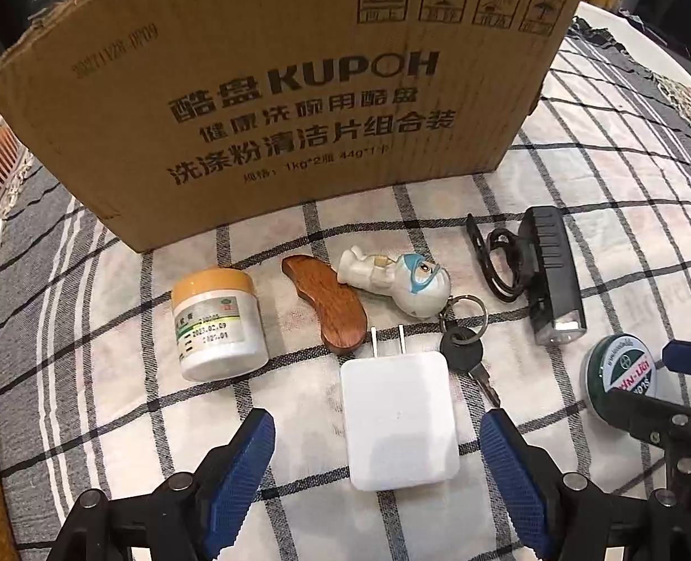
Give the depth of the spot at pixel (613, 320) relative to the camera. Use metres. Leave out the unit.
0.155
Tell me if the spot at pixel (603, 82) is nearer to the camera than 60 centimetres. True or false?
True.
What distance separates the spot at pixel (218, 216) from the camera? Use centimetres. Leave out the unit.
17.8
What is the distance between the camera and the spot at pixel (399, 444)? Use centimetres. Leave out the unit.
11.9
